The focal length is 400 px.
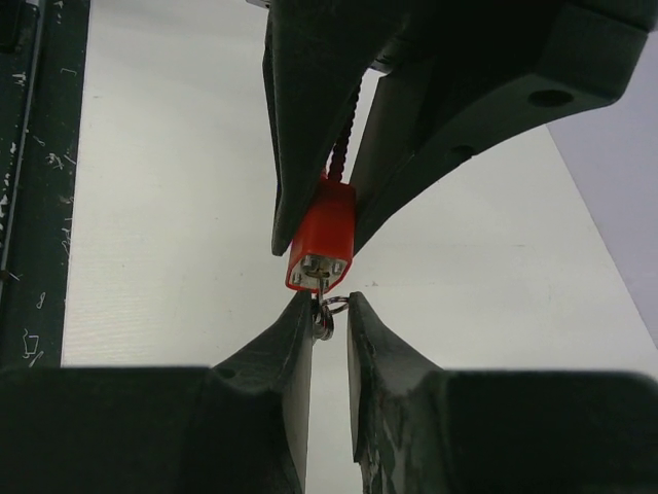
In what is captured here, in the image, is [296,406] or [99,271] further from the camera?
[99,271]

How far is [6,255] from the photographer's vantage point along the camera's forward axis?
298 mm

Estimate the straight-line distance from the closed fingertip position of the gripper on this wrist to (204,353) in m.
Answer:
0.203

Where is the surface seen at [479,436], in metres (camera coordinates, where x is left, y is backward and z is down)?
(-0.011, -0.031, 0.014)

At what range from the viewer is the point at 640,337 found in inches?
21.70

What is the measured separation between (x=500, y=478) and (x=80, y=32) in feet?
1.728

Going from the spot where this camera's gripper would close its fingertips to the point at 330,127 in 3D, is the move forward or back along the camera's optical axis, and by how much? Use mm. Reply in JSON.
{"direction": "back", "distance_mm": 45}

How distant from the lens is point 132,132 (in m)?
0.376

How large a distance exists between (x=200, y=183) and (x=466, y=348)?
315 mm

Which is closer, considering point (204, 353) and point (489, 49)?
point (489, 49)

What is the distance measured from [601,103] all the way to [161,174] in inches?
14.26

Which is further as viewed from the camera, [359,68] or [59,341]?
[59,341]

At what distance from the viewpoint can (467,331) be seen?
1.415 feet

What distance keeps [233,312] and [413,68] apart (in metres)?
0.264

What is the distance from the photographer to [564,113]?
0.275ft

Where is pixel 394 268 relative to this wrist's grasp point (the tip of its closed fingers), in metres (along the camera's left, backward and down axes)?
(-0.066, -0.281, -0.001)

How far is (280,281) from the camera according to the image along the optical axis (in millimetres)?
369

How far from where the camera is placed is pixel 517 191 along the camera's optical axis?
0.586m

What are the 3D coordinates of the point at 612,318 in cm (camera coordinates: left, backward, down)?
(-38.2, -54.4, 9.1)

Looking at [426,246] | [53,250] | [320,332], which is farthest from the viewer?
[426,246]

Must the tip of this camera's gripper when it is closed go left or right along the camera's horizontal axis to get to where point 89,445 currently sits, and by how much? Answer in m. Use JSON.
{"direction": "left", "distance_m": 0.018}

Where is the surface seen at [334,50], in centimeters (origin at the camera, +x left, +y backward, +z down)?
(0.0, -7.9, -4.0)

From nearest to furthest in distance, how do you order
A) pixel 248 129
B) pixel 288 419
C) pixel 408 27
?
pixel 288 419 → pixel 408 27 → pixel 248 129

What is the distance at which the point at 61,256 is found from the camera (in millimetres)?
317

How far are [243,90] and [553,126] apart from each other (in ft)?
1.794

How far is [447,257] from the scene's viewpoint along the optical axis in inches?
18.42

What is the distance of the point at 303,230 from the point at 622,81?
92 mm
